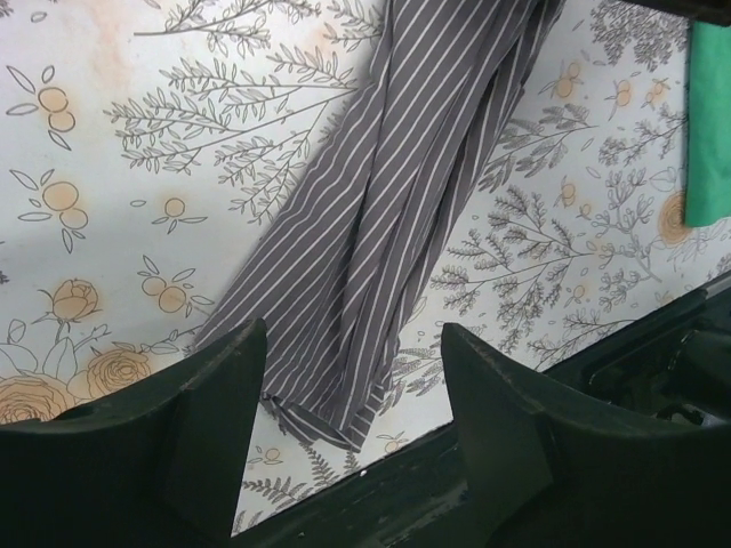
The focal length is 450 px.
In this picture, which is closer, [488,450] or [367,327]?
[488,450]

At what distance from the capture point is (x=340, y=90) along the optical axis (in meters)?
0.209

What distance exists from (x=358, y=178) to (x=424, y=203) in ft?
0.106

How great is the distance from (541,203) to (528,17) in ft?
0.344

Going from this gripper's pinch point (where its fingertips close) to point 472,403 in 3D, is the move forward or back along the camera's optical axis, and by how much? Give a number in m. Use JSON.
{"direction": "back", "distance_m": 0.039}

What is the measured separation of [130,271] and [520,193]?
0.689 feet

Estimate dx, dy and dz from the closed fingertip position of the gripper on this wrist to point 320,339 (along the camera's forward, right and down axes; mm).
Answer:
(68, -16, 12)

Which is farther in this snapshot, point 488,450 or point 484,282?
point 484,282

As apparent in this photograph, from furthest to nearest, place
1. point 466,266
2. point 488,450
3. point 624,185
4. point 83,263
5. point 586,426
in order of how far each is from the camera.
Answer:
1. point 624,185
2. point 466,266
3. point 83,263
4. point 488,450
5. point 586,426

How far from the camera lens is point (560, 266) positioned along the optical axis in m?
0.286

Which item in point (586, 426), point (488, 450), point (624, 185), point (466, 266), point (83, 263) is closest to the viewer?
point (586, 426)

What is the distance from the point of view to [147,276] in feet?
0.651

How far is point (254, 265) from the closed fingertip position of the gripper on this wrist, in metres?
0.075

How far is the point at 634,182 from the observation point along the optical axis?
0.955 ft

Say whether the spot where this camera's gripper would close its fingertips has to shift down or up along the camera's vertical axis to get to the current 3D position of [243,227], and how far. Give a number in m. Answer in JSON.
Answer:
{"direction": "up", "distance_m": 0.041}

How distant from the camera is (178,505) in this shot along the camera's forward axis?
3.08 inches

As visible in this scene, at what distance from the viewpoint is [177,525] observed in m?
0.079

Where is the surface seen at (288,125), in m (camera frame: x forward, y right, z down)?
(0.204, -0.031, -0.070)

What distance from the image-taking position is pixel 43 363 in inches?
7.54

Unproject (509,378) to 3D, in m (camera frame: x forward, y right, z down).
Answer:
(0.095, 0.033, 0.021)

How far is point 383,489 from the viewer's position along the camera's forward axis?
27.9 cm

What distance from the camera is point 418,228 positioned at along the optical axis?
205 millimetres

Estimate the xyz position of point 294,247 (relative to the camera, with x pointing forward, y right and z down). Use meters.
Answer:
(0.201, -0.028, -0.014)

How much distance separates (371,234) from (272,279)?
49 mm

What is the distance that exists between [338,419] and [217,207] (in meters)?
0.114

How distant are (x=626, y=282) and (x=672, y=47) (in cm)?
15.1
